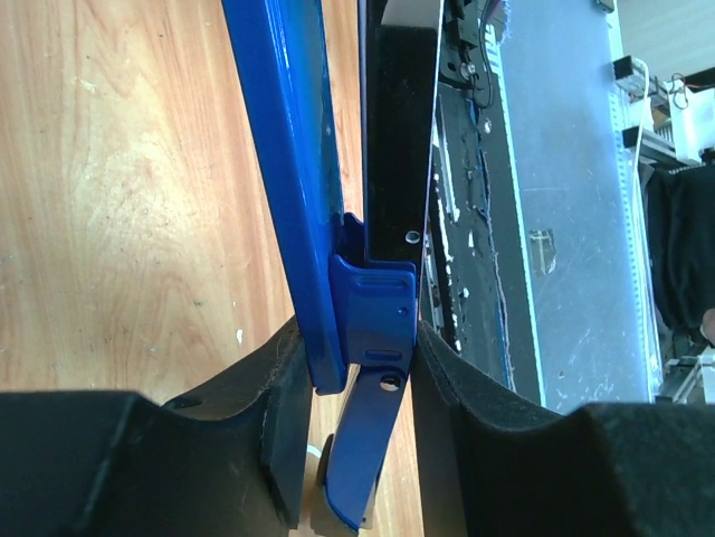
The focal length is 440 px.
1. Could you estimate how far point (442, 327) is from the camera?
339 mm
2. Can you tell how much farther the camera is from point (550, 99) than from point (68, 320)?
331 mm
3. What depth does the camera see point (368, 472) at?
159 mm
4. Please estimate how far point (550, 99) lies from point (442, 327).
324 mm
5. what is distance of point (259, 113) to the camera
78 mm
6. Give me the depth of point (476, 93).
367 mm
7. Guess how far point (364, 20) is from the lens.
77 mm
